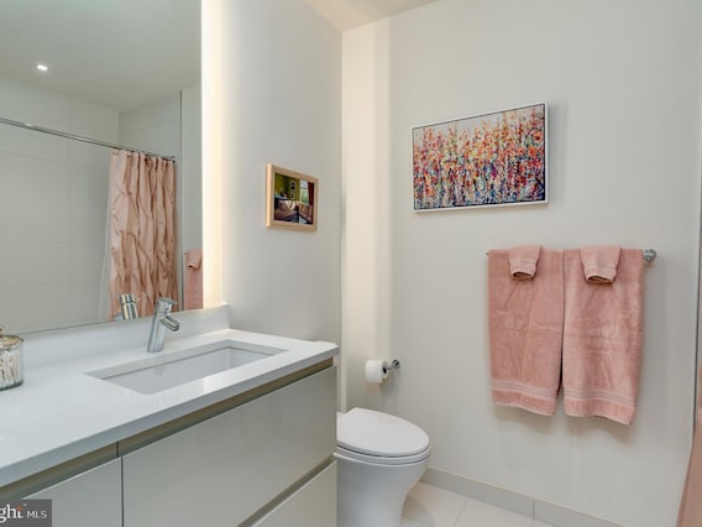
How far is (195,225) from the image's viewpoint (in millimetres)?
1462

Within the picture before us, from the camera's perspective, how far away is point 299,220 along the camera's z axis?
184cm

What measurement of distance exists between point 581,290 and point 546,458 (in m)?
0.79

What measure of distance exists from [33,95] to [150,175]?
36 centimetres

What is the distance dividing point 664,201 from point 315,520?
1.70 m

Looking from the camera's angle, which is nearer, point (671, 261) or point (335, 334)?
point (671, 261)

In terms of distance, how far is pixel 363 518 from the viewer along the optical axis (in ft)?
5.05

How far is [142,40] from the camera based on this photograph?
132cm

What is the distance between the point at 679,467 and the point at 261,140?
2144 mm

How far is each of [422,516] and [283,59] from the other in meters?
2.20

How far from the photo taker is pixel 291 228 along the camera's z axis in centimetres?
179

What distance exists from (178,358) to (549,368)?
1457 mm

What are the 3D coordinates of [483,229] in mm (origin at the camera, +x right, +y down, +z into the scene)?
(649, -165, 1830)

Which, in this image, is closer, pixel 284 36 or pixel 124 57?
pixel 124 57

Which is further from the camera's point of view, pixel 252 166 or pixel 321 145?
pixel 321 145

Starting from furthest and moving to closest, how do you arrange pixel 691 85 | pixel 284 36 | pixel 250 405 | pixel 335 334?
pixel 335 334, pixel 284 36, pixel 691 85, pixel 250 405

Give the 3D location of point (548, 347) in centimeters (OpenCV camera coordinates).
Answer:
(85, 36, 162)

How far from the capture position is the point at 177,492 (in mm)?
745

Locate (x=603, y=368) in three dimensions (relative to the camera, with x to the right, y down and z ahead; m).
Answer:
(1.04, 0.43, 1.53)

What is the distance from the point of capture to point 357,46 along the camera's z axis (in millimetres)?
2164

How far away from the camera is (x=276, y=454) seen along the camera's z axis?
3.14 feet

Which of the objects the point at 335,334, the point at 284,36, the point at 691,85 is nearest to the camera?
the point at 691,85

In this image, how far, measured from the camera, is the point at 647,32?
1.48m
